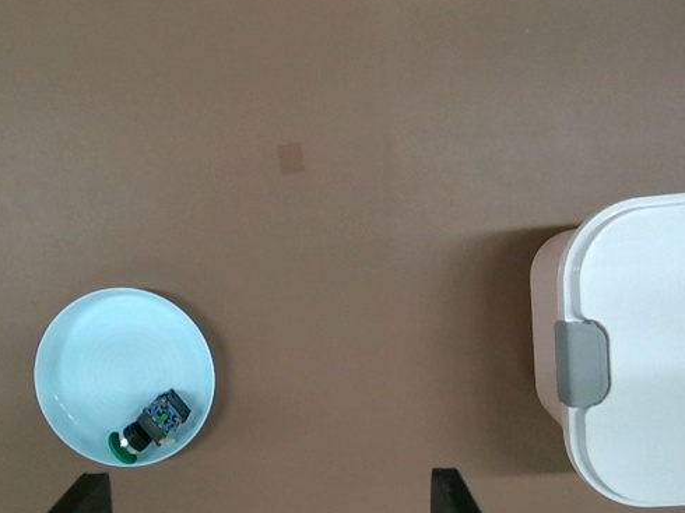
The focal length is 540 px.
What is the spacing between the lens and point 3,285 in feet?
1.772

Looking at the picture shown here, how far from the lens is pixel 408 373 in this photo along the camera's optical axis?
560mm

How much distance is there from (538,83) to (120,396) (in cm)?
53.1

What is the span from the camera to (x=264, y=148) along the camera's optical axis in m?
0.547

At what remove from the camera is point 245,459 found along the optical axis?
1.826 ft

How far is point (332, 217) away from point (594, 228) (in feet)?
0.799

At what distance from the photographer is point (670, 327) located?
0.407m

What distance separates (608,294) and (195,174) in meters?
0.388

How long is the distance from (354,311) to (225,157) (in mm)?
204

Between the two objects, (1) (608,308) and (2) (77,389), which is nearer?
(1) (608,308)

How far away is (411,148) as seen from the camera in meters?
0.553

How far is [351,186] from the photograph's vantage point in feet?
1.811

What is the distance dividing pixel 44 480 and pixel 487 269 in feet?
1.697

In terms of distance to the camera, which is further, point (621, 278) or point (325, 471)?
point (325, 471)

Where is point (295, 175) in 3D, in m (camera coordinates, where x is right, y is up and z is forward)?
(-0.048, 0.082, 0.549)

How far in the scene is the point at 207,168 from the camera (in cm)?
54.5

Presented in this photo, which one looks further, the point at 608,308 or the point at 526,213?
the point at 526,213

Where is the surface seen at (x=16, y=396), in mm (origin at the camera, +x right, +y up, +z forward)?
(-345, -148, 544)

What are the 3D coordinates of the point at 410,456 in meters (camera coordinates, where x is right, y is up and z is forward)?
(0.070, -0.209, 0.563)

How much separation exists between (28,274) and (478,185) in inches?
18.56

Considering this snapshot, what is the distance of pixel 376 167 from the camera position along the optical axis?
0.552m
